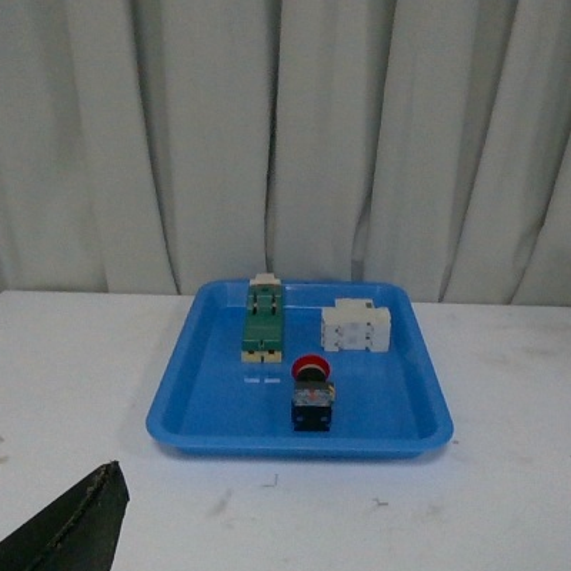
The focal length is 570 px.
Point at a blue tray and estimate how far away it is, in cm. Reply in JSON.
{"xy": [219, 404], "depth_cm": 55.3}
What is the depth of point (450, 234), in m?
0.706
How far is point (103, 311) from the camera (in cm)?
71.5
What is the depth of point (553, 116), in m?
0.621
